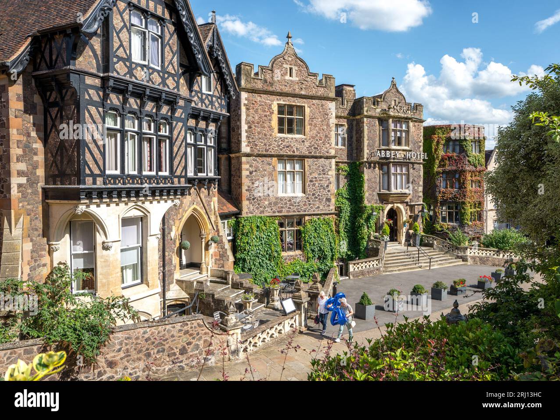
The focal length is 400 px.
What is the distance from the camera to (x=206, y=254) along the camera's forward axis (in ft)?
62.8

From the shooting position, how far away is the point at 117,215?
12.2 meters

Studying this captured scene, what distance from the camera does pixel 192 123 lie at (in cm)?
1790

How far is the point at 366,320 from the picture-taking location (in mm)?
17441

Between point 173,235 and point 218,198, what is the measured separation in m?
5.22

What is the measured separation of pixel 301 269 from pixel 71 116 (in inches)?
648

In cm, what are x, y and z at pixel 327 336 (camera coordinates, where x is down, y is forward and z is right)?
(451, 1428, 169)

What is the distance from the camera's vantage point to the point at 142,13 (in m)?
12.8

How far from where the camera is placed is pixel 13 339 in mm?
9516

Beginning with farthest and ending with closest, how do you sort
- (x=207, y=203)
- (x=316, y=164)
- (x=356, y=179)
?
1. (x=356, y=179)
2. (x=316, y=164)
3. (x=207, y=203)

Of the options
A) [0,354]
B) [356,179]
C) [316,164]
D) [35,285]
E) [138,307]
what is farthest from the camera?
[356,179]

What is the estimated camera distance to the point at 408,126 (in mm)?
33022

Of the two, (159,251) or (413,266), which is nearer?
(159,251)

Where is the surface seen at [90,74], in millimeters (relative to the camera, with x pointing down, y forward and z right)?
(-3765, 11122, -5277)

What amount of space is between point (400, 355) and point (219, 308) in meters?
10.3

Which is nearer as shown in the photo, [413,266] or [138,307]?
[138,307]

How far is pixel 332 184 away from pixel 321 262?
508 centimetres

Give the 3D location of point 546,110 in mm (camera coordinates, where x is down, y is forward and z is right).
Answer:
(-2930, 11820, 7840)

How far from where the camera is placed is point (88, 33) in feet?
35.9

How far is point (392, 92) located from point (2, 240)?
28.7m

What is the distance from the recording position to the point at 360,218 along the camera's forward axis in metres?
30.5

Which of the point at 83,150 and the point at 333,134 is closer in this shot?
the point at 83,150

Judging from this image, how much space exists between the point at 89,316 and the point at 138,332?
1255 mm
